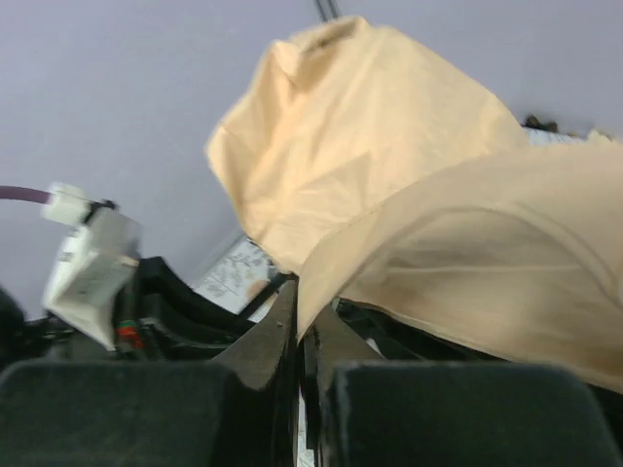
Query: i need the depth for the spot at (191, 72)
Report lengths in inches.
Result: 27.5in.
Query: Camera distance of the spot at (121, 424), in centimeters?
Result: 3.0cm.
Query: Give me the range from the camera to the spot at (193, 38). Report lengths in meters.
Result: 0.680m.
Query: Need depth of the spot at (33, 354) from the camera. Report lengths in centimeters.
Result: 26.0cm.
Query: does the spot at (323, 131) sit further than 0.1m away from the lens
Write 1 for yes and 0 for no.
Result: 1
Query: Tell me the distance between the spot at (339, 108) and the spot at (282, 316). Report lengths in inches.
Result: 5.3in.
